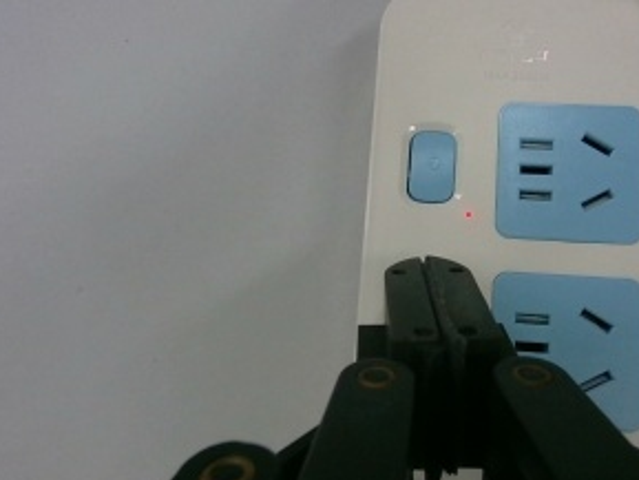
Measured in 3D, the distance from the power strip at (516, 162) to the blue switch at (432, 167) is 2.1 centimeters.
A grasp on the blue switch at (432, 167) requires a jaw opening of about 1.1 centimeters.
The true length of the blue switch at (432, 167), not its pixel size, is 1.9 centimeters.
